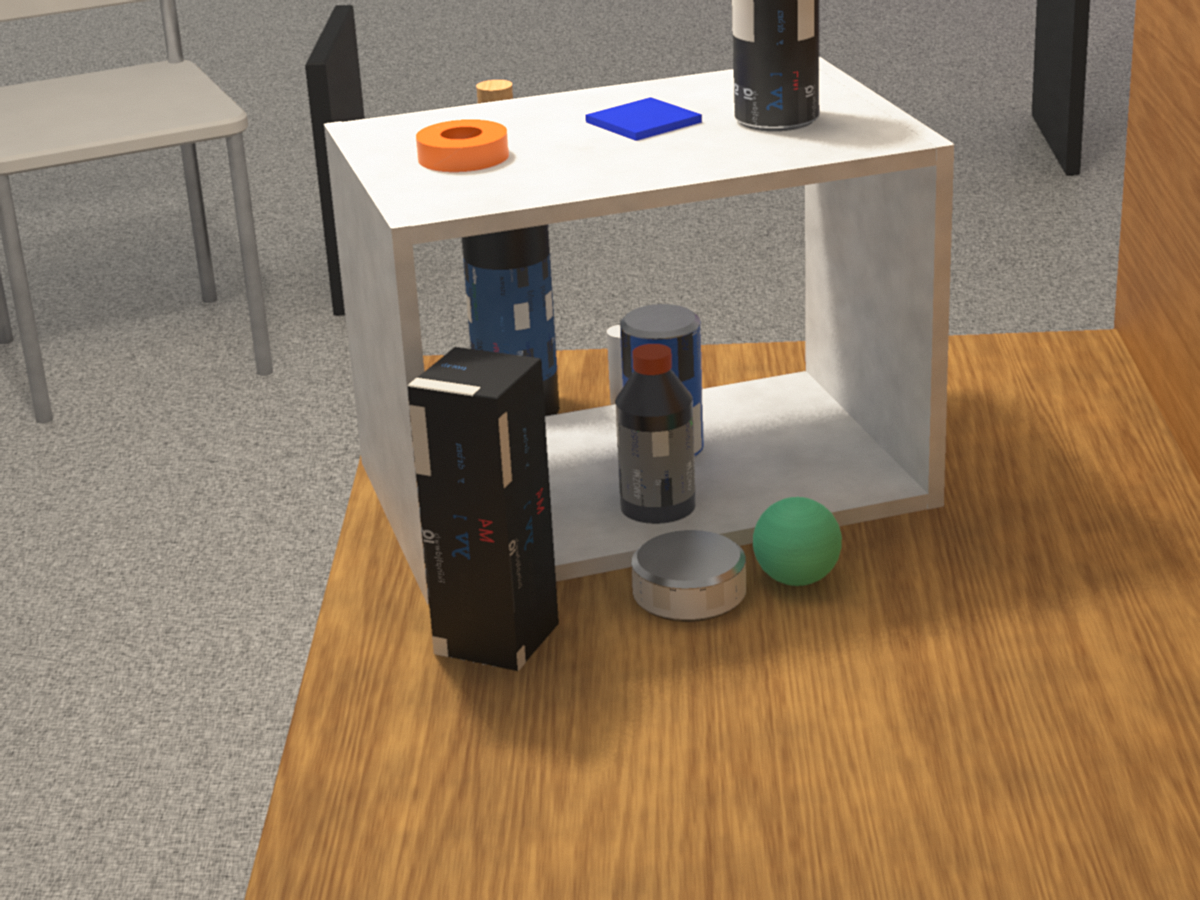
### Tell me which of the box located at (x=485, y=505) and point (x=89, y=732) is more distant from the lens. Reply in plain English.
The farther one is point (x=89, y=732).

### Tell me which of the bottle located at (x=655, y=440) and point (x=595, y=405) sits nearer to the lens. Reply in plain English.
That's the bottle located at (x=655, y=440).

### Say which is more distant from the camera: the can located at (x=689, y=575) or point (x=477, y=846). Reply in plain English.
The can located at (x=689, y=575) sits farther back.

